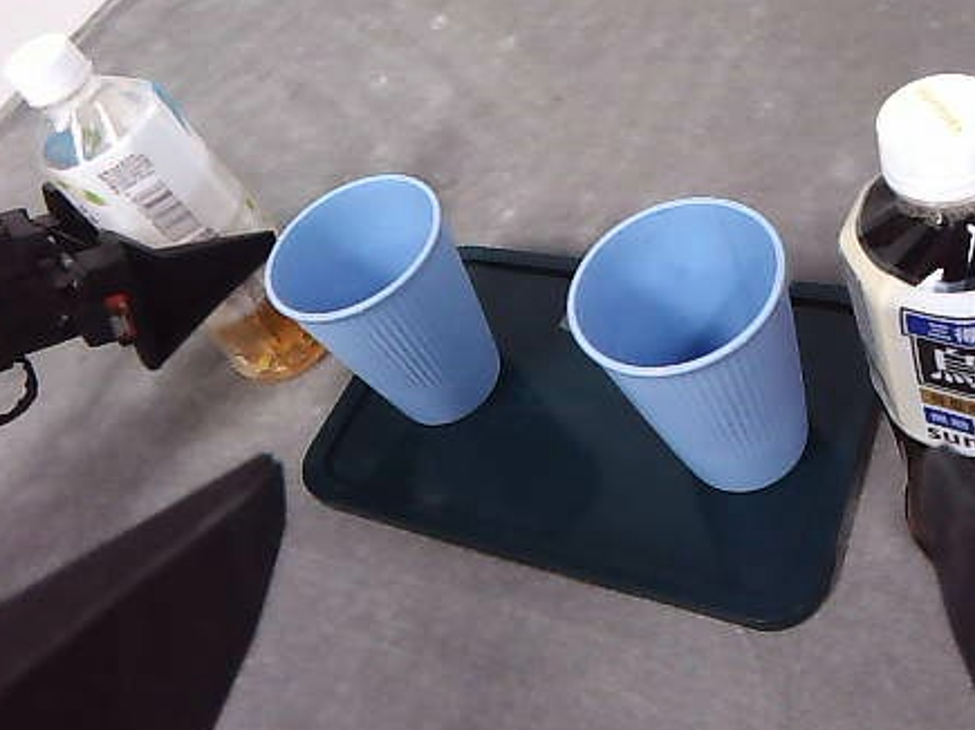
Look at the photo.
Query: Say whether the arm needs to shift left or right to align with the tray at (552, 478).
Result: Left.
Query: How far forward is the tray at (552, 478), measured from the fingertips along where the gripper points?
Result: About 279 millimetres.
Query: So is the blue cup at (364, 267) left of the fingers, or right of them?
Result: Left.
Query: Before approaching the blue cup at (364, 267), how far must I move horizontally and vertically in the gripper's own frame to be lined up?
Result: 114 millimetres left, 114 millimetres down.
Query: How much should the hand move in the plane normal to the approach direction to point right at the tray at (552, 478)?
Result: 23 millimetres left, 191 millimetres down.
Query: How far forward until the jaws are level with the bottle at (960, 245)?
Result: About 129 millimetres.
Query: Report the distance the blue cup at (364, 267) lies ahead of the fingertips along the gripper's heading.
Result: About 339 millimetres.
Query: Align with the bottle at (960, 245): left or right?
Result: Right.
